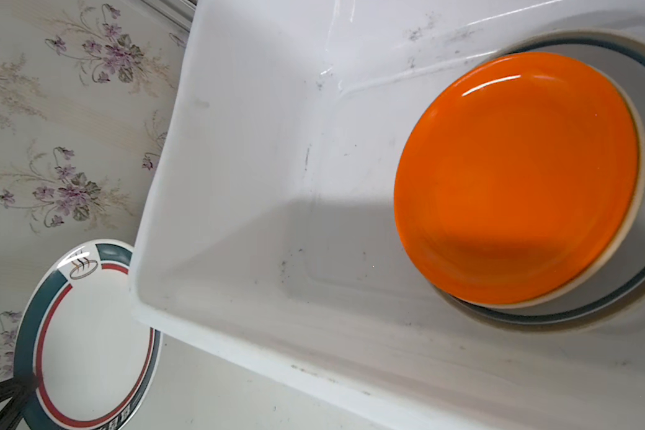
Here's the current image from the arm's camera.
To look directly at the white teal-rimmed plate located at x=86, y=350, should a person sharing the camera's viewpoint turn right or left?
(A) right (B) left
(B)
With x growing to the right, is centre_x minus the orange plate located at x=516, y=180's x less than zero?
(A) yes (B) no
(A)
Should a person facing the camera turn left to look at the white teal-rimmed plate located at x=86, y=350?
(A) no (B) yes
(A)
